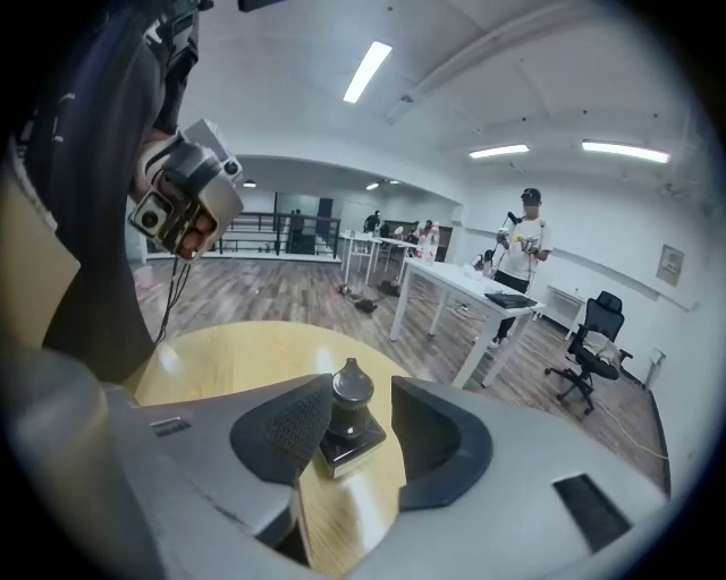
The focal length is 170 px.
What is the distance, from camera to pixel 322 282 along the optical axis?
3133 mm

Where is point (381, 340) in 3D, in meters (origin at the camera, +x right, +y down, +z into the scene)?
(0.239, 0.565, 1.824)

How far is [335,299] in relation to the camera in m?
2.568

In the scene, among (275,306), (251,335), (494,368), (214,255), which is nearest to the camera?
(251,335)

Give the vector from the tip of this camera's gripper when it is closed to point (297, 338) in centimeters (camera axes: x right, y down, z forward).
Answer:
(-15.9, 8.0, 33.2)

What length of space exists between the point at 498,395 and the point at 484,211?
5501 millimetres

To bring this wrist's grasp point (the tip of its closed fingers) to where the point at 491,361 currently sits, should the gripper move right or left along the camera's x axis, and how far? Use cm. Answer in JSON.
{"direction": "right", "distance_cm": 151.3}

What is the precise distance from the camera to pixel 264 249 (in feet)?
13.769

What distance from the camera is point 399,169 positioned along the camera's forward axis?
13.167 feet

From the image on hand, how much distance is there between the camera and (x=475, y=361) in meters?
0.858

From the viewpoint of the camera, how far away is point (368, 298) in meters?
2.787

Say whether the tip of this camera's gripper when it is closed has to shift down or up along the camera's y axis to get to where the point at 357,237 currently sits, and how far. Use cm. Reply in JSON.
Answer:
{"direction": "up", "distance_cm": 97.6}

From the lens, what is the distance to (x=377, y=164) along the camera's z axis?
12.554 feet

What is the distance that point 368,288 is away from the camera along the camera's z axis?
320.7cm

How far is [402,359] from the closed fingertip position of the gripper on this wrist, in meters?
1.653

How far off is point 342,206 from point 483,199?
5338 mm

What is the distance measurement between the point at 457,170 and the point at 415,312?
5.022 m

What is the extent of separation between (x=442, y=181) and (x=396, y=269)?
10.210ft

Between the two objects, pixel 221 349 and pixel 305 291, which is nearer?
pixel 221 349

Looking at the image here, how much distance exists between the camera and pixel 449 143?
11.854ft

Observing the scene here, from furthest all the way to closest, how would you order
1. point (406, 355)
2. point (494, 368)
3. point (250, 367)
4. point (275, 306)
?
point (275, 306) → point (406, 355) → point (494, 368) → point (250, 367)

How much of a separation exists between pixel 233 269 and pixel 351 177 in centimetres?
580.5

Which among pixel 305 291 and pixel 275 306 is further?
pixel 305 291

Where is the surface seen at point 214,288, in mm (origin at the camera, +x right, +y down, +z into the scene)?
(-2266, -5, 2238)

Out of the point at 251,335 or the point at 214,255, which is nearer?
the point at 251,335

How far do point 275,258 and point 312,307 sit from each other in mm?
2501

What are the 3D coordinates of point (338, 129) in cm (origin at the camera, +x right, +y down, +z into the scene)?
(-49.2, -372.2, 316.6)
